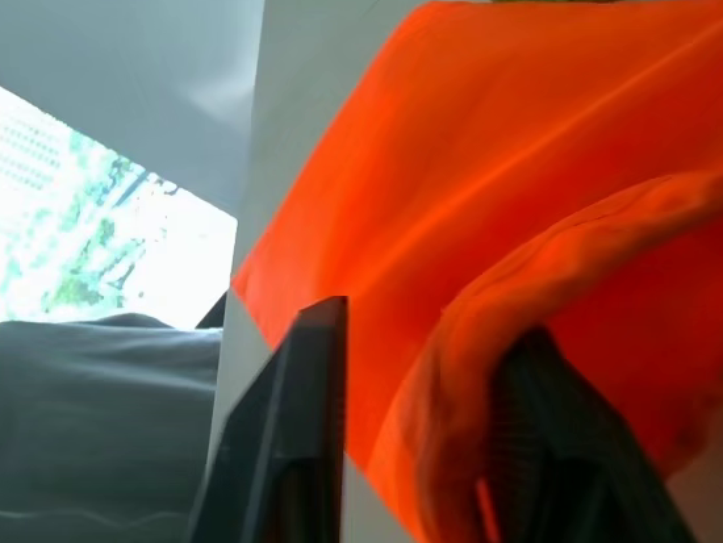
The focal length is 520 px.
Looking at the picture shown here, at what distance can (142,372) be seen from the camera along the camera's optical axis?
780 mm

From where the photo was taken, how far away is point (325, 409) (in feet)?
0.212

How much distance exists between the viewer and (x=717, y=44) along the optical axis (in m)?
0.109

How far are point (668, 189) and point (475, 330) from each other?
0.037 meters

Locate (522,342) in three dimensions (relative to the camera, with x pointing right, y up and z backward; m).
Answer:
(0.021, -0.009, -0.069)

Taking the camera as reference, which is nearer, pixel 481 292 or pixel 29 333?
pixel 481 292

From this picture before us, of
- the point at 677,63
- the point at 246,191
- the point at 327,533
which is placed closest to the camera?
the point at 327,533

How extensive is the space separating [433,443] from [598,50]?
0.381 ft

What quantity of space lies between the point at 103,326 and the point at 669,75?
2.865 ft

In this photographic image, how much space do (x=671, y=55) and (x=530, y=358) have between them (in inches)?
3.59

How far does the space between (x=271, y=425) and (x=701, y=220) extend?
0.066m

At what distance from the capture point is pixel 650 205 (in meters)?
0.076

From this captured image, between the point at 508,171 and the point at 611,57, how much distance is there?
3.9cm

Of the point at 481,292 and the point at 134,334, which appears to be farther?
the point at 134,334

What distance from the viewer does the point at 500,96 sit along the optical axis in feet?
0.494

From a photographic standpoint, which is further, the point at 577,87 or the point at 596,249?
the point at 577,87

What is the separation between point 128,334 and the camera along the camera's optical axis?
2.715ft

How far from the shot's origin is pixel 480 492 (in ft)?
0.239

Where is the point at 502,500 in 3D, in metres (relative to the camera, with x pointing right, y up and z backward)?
(0.019, -0.031, -0.069)

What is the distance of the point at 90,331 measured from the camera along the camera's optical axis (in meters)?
0.797

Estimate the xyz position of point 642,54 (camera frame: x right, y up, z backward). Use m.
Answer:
(0.068, 0.052, -0.125)

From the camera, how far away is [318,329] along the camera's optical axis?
7.8 centimetres

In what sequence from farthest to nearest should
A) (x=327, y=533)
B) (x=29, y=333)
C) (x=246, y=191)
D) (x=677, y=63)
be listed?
(x=29, y=333) → (x=246, y=191) → (x=677, y=63) → (x=327, y=533)
